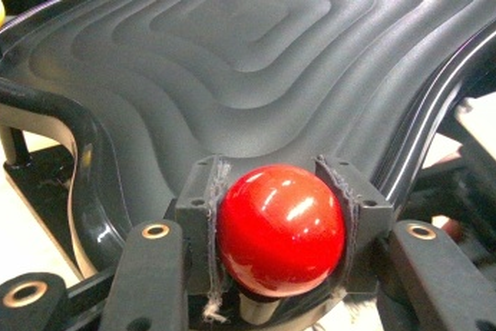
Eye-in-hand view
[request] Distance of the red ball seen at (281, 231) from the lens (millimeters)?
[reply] 75 mm
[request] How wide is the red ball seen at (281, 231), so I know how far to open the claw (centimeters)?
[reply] 3.3 cm
